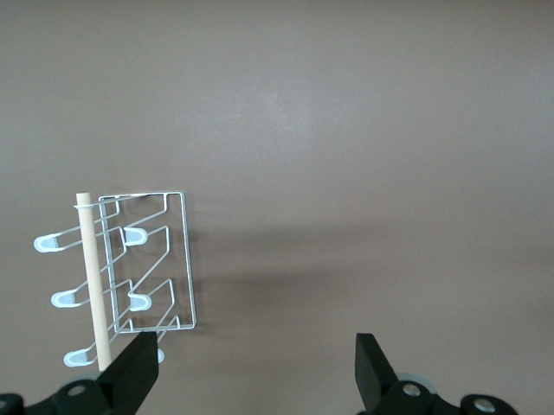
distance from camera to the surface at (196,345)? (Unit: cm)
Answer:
The camera is 56.2 cm from the surface at (196,345).
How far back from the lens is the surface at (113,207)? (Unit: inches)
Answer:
Depth: 20.6 in.
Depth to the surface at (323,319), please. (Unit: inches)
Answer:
I'd estimate 22.0 in.
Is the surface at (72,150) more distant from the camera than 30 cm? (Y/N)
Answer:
Y
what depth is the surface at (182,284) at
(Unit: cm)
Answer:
The camera is 54.6 cm from the surface at (182,284).
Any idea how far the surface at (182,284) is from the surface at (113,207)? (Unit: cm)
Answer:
That's roughly 16.3 cm.
